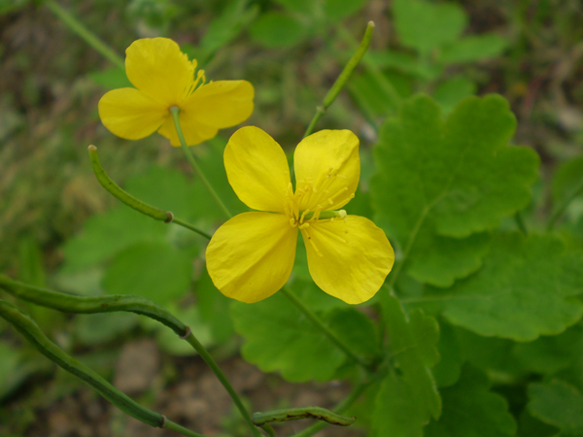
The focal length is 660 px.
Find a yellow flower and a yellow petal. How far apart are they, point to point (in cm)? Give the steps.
Yellow flower: pixel (288, 212), depth ≈ 8.5 cm
Yellow petal: pixel (348, 257), depth ≈ 8.2 cm
Offset across the image ≈ 0.9 cm
Depth offset = 8.5 - 8.2 = 0.3 cm
Distance = √(offset across the image² + depth offset²) = √(0.9² + 0.3²) = 0.9 cm
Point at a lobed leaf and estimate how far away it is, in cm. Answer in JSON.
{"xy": [448, 183], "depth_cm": 10.2}
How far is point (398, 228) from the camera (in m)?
0.105
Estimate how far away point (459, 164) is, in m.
0.101
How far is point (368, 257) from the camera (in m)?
0.082
